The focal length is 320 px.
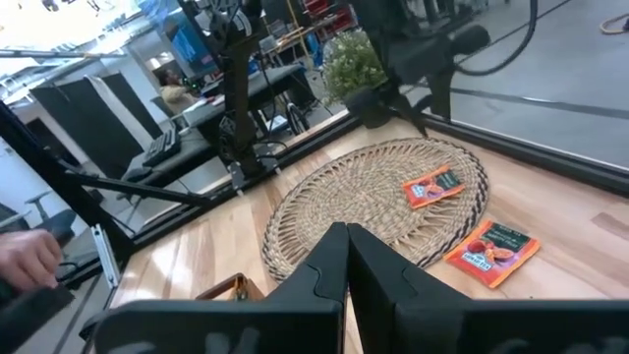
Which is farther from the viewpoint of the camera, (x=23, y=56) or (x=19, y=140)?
(x=23, y=56)

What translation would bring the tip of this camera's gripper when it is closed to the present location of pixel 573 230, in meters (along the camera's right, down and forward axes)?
(0.260, 0.035, 0.222)

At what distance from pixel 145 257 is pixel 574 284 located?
0.767m

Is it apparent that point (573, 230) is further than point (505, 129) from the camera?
No

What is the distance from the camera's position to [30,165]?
641mm

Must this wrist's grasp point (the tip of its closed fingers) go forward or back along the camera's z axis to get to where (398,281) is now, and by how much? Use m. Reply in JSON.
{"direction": "back", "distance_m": 0.044}

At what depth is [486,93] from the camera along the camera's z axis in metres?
2.832

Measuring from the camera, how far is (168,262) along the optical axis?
0.662 metres

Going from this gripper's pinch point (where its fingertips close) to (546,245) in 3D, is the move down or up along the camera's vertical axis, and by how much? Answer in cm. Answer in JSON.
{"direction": "down", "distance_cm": 5.0}

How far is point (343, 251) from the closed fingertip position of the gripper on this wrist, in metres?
0.026

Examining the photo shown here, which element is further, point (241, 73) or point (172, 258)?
point (172, 258)

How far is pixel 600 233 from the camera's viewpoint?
316mm

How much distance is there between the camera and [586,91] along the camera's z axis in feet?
7.268

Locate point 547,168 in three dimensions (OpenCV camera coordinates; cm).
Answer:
(30.3, -1.4, 41.2)

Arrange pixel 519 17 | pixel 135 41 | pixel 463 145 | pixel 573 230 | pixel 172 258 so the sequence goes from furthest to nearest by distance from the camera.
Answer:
pixel 135 41
pixel 519 17
pixel 172 258
pixel 463 145
pixel 573 230

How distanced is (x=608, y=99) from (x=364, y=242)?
277.5cm

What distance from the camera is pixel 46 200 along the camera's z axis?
3.141 metres

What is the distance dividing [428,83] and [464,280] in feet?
0.764

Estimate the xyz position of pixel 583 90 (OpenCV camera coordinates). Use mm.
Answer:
(1903, -627, 2243)

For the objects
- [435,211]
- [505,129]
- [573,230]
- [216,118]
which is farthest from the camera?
[505,129]

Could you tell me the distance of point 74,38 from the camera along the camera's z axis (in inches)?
160.22

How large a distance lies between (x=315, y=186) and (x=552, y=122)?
86.16 inches

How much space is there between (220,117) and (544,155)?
1037 millimetres

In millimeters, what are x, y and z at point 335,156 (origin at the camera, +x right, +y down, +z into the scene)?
(47, -52, 733)

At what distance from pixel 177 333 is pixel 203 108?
54.15 inches

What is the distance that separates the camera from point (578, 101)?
2.171 metres

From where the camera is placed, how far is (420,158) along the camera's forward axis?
0.561 meters
